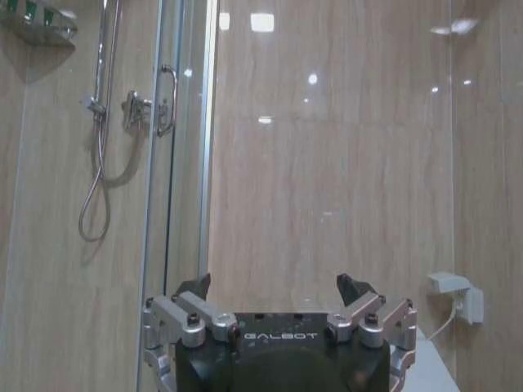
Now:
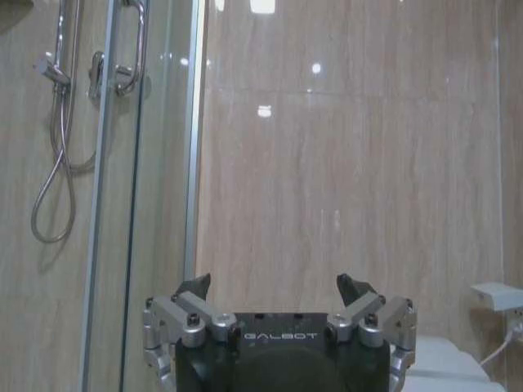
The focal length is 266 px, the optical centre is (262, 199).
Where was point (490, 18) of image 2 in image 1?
[445, 60]
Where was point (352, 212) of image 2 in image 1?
[334, 217]
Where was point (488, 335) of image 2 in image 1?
[441, 315]
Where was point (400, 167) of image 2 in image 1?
[372, 180]
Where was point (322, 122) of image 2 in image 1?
[309, 144]
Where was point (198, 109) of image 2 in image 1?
[210, 134]
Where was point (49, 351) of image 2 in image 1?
[91, 328]
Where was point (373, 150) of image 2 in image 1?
[350, 167]
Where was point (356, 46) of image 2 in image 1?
[337, 81]
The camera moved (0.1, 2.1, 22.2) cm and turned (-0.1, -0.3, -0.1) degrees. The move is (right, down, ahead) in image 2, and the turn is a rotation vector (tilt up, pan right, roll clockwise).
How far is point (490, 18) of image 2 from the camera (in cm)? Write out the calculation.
In image 1: (445, 60)
Lens distortion: small, but non-square pixels can throw off triangulation
Depth by eye ≈ 95.3 cm
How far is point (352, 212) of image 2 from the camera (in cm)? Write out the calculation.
In image 1: (334, 217)
Lens distortion: small
Corrected for the turn = (334, 217) rotated by (0.1, 0.3, 0.1) degrees = (335, 217)
Disparity in x = 335 − 352 = -17 px
Pixels from centre = 335 − 262 = 73 px
Depth = (focal length × move right − pixels from centre × move ahead) / disparity = (266 × 0.1 − 73 × 22.2) / (-17) = (26.6 − 1620.6) / (-17) = -1594 / (-17) = 93.8 cm
